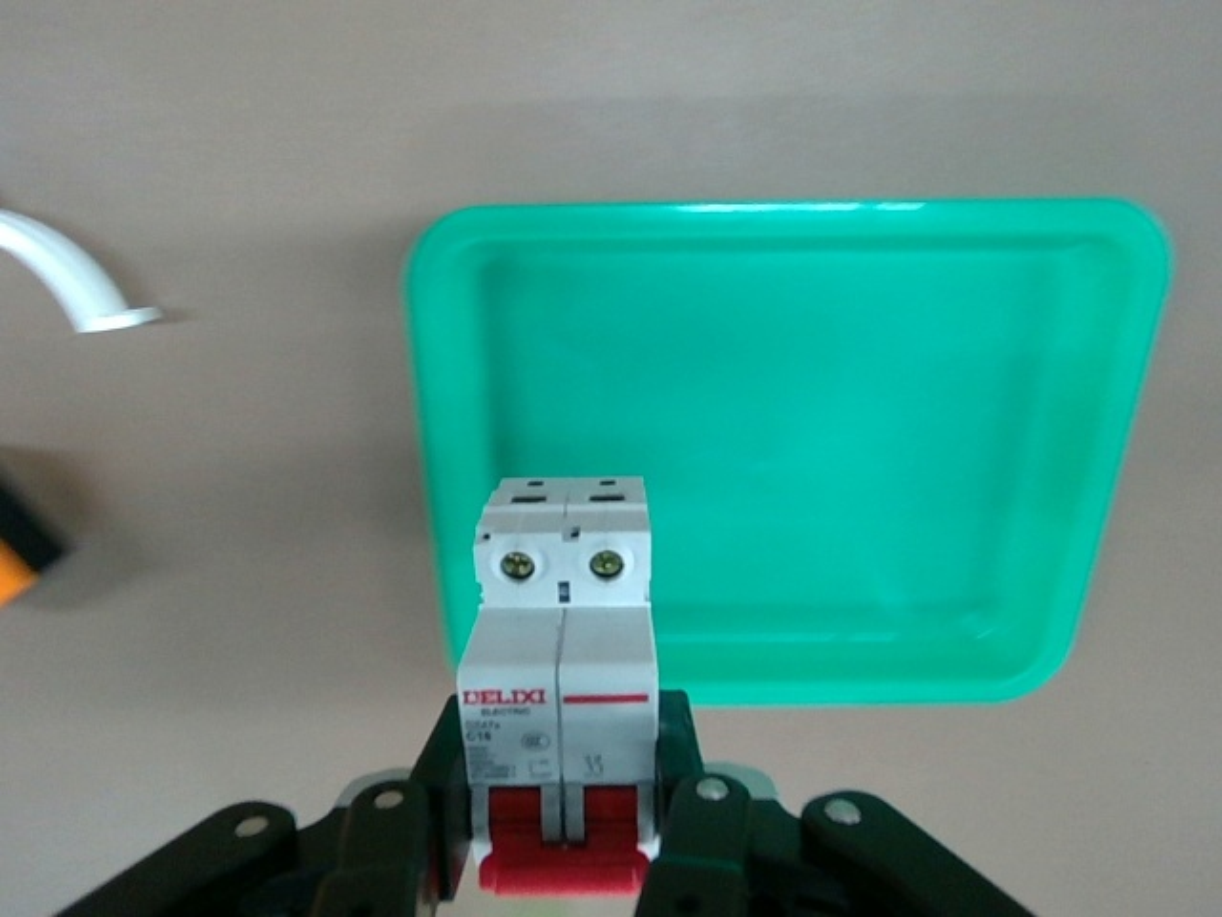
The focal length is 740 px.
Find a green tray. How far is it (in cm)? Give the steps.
Position in the image: (867, 402)
Endpoints: (424, 456), (1121, 450)
Apparent size = √((1121 − 424)² + (456 − 450)²) = 697 px
Real size ≈ 33.0 cm
Depth = focal length × real size ÷ apparent size = 740 × 33.0 ÷ 697 = 35.0 cm
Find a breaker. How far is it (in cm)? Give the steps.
Position in the image: (558, 669)
Endpoints: (459, 685), (657, 685)
Apparent size = 657 − 459 = 198 px
Real size ≈ 3.5 cm
Depth = focal length × real size ÷ apparent size = 740 × 3.5 ÷ 198 = 13.1 cm
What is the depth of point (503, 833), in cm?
13.5
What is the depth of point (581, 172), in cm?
32.8
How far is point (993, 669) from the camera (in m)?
0.400
